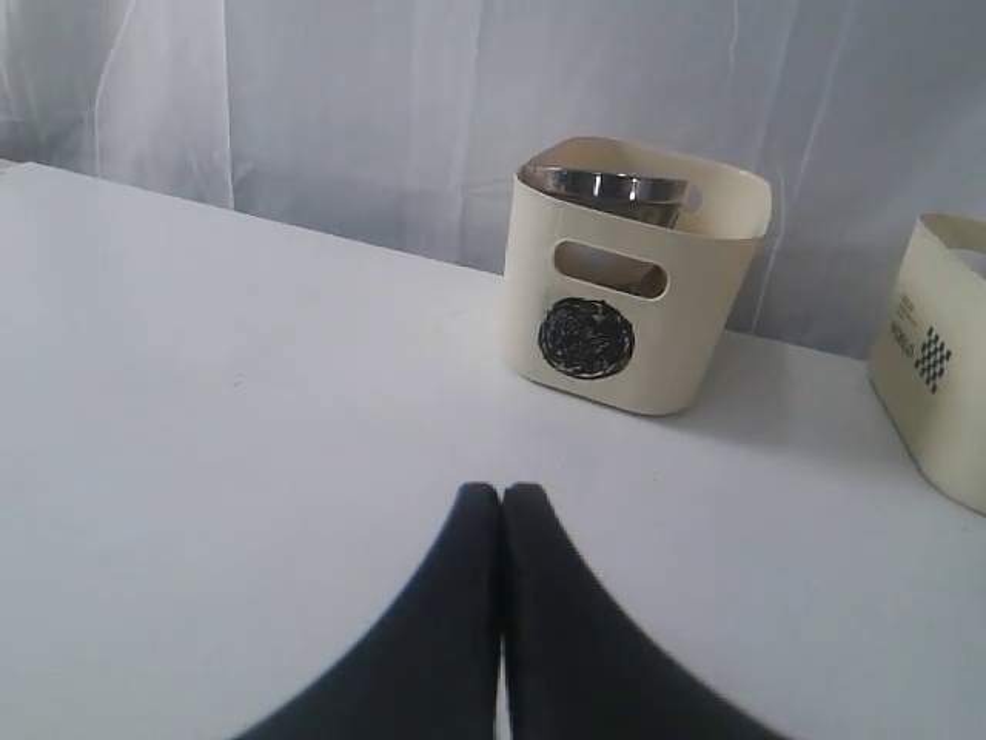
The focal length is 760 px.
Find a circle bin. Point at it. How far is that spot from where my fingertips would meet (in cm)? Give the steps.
Where the fingertips would meet: at (500, 538), depth ≈ 12.0 cm
Circle bin: at (632, 276), depth ≈ 49.9 cm
Forward = object depth − fingertip depth = 49.9 − 12.0 = 37.9 cm
Right of the fingertips ≈ 9.2 cm
Down from the fingertips ≈ -7.1 cm
Straight-line distance = √(forward² + right² + down²) = √(37.9² + 9.2² + (-7.1)²) = 39.6 cm
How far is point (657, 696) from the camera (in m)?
0.065
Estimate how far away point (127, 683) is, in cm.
29.5
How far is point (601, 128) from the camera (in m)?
0.730
